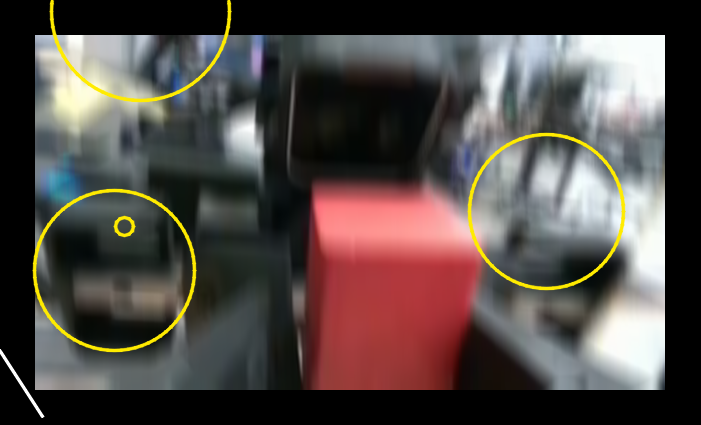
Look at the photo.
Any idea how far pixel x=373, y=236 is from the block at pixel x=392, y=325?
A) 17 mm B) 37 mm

A

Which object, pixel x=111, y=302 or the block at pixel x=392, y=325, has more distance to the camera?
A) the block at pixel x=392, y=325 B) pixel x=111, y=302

B

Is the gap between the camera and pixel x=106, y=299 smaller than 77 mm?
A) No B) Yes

A

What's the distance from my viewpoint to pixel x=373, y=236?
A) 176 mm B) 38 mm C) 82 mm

C

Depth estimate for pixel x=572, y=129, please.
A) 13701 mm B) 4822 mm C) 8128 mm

B

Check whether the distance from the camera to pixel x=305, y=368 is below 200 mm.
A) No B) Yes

B

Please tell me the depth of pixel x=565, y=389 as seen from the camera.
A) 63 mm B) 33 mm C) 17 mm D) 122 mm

A

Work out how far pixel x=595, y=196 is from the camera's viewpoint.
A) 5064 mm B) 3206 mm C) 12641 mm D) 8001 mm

A

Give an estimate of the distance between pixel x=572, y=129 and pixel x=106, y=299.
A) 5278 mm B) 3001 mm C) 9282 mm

A

